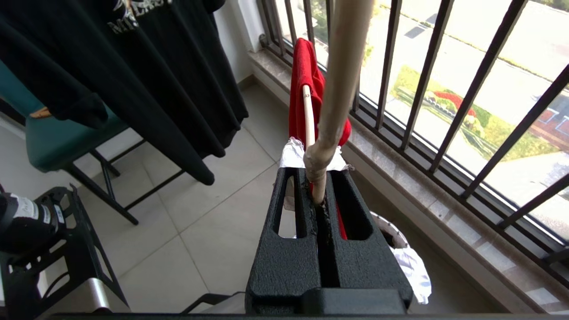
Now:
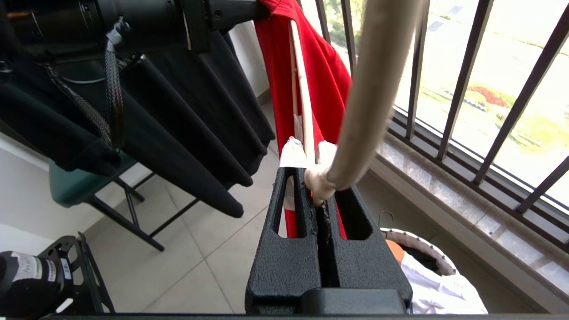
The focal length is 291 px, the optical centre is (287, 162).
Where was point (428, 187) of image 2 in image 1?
[391, 174]
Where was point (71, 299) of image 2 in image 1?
[64, 240]
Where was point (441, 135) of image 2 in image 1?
[404, 127]
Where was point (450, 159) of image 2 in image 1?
[412, 149]
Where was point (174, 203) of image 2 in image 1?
[150, 179]
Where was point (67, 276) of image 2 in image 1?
[61, 220]
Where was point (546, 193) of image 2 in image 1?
[484, 180]
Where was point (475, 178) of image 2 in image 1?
[430, 167]
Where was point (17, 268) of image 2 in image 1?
[17, 206]
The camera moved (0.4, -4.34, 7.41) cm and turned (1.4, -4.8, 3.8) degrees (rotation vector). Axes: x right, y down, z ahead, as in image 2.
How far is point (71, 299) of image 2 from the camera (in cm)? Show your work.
Match in image 1: (64, 240)
Lens distortion: small
With the camera's turn undone = (64, 240) rotated by (-1.4, 4.8, -3.8) degrees = (104, 256)
Shift in y = 256 - 299 = -43 px
Pixels from centre = 256 - 162 = 94 px
Depth = (focal length · move down - pixels from centre · move ahead) / shift = (291 · (-4.34) - 94 · 7.41) / (-43) = (-1262.94 - 696.54) / (-43) = -1959.48 / (-43) = 45.6 cm
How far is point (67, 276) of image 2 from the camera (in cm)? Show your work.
Match in image 1: (61, 220)
Lens distortion: small
With the camera's turn undone = (61, 220) rotated by (-1.4, 4.8, -3.8) degrees = (101, 237)
Shift in y = 237 - 276 = -39 px
Pixels from centre = 237 - 162 = 75 px
Depth = (focal length · move down - pixels from centre · move ahead) / shift = (291 · (-4.34) - 75 · 7.41) / (-39) = (-1262.94 - 555.75) / (-39) = -1818.69 / (-39) = 46.6 cm
